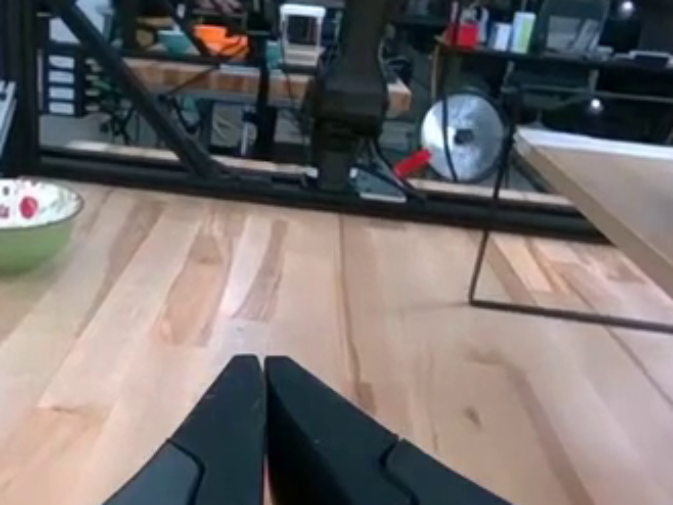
What distance is the surface at (x=510, y=254) from the camera at?
about 71.9 cm
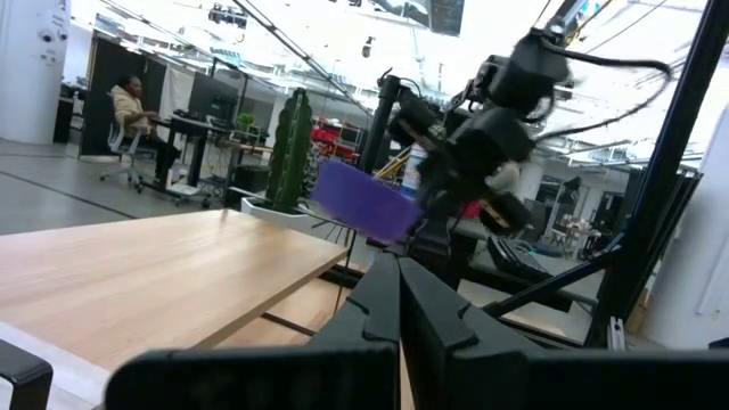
What distance is the surface at (x=681, y=41) from the camera at?
about 315.4 cm
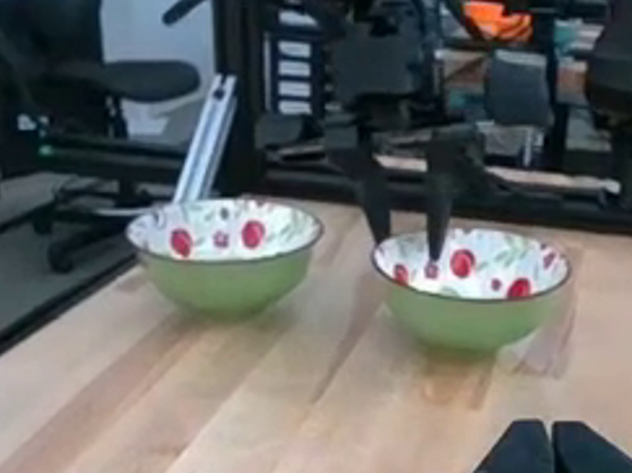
What distance is the surface at (x=14, y=105) from the camera at?
about 89.2 cm
